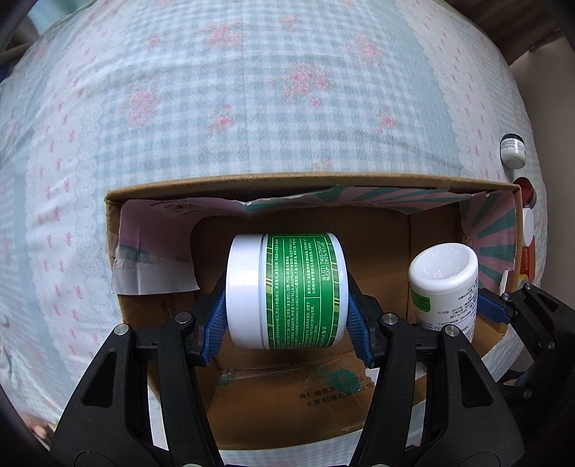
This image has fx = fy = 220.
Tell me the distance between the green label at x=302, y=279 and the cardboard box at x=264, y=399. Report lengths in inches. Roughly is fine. 5 inches.
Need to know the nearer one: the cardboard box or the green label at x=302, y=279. The green label.
